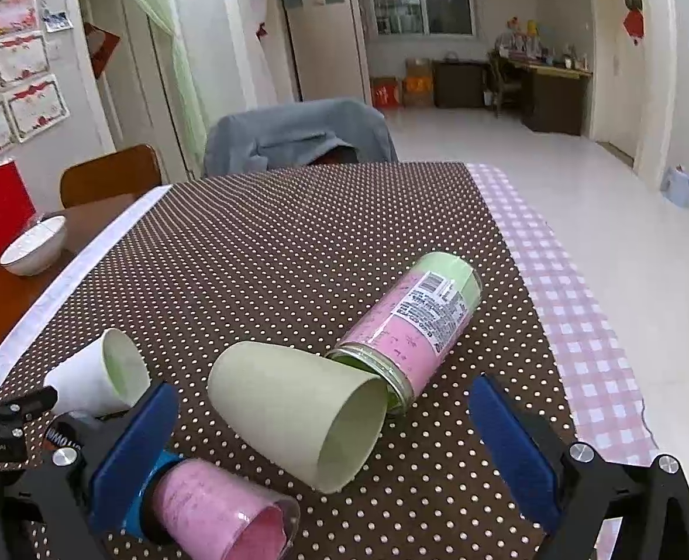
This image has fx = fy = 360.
**Which of the point at (379,519) or the point at (379,294) is the shorter distance from the camera?**
the point at (379,519)

**Find the depth of the point at (352,31). Give it in cm.**
about 297.6 cm

**Quick one: depth of the point at (133,39)? Give it in cm.**
about 167.9 cm

**How far does the point at (413,371) lie from the point of view of this shot? Give it in cm.**
about 22.7 cm

